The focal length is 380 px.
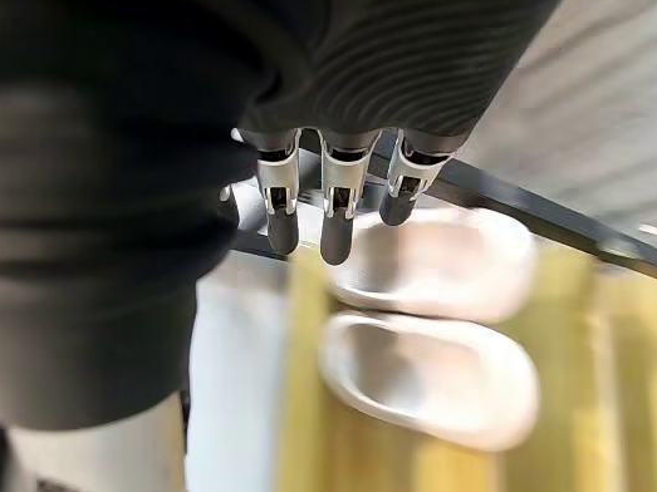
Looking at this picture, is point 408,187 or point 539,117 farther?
point 539,117

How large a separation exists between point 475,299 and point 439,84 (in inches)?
9.03

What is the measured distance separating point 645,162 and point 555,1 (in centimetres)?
70.6

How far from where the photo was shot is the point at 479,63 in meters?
0.07

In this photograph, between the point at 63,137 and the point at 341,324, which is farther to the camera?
the point at 341,324

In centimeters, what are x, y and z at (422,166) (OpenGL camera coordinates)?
(3.2, 2.7, -13.3)

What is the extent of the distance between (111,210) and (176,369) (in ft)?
0.09

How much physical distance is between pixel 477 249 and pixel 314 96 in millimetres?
247

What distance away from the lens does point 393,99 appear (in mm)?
78

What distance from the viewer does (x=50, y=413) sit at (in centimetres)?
4.8

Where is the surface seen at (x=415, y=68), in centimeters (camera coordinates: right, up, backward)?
(1.5, 3.1, -7.0)

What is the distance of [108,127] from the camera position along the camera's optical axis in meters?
0.04

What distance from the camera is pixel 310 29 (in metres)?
0.05

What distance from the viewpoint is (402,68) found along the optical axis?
0.07 metres

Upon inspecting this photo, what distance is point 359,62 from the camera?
6.5 cm

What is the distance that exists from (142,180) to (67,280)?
1.5cm

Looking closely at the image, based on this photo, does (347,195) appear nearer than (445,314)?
Yes

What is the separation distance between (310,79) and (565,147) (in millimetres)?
790

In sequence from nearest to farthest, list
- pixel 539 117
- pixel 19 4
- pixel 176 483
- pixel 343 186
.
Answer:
pixel 19 4 < pixel 176 483 < pixel 343 186 < pixel 539 117

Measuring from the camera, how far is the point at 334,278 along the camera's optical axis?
1.261ft

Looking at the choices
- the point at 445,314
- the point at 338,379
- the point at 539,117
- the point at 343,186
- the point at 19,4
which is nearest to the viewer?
the point at 19,4

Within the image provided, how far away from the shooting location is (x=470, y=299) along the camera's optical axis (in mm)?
276

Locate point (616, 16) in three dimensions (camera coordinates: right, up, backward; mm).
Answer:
(487, 389, -680)
